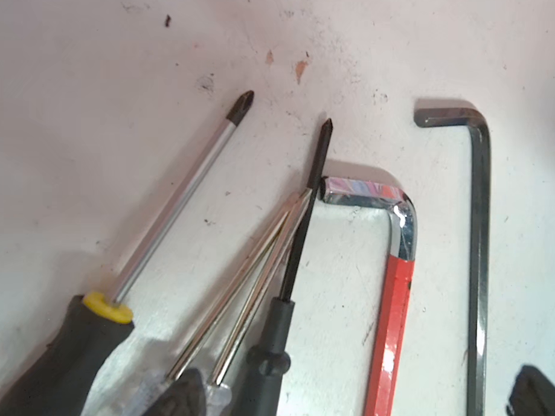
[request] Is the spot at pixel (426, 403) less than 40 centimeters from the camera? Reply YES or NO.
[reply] YES
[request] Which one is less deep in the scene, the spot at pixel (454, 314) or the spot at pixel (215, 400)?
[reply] spot at pixel (215, 400)
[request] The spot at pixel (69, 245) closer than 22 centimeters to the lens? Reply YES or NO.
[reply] YES
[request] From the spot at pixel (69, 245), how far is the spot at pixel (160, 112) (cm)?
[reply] 4.5
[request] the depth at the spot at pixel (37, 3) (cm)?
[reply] 12.2
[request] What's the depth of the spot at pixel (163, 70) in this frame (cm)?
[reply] 13.5
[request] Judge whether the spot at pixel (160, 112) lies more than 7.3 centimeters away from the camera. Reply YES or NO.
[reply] YES
